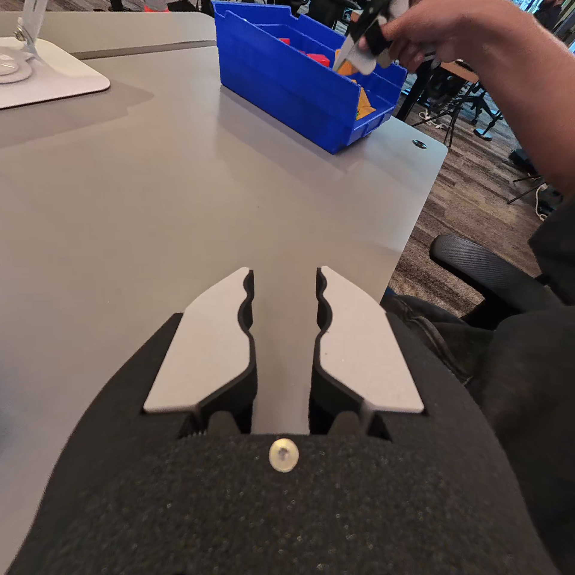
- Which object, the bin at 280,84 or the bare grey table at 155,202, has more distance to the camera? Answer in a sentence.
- Of the bin at 280,84 and the bare grey table at 155,202, the one farther from the camera is the bin.
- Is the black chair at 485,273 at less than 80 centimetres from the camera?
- yes
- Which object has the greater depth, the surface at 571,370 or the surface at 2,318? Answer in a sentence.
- Of the surface at 571,370 and the surface at 2,318, the camera is farther from the surface at 571,370.
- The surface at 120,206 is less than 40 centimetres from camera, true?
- yes
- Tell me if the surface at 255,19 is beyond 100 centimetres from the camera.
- no
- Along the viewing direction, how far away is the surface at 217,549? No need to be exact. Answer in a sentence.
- The surface at 217,549 lies at roughly 4 centimetres from the camera.
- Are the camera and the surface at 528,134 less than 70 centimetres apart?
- yes
